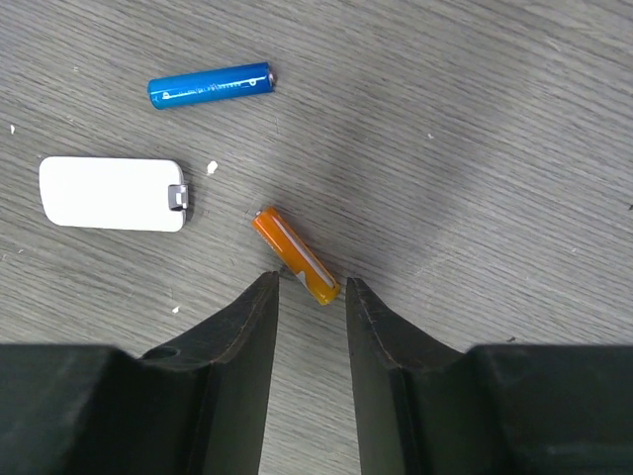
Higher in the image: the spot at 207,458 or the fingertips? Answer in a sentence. The fingertips are higher in the image.
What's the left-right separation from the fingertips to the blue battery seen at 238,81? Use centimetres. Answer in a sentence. To be in line with the blue battery seen at 238,81, the fingertips should slide 2.4 centimetres left.
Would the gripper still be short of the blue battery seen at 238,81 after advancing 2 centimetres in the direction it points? yes
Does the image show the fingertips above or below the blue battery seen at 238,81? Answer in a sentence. The fingertips appear below the blue battery seen at 238,81 in the image.
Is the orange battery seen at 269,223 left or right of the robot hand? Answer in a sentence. With the gripper as reference, the orange battery seen at 269,223 sits to the left.
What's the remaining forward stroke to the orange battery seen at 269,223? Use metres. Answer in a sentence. The forward offset of the orange battery seen at 269,223 from the gripper's fingertips along the tool axis is 0.012 metres.
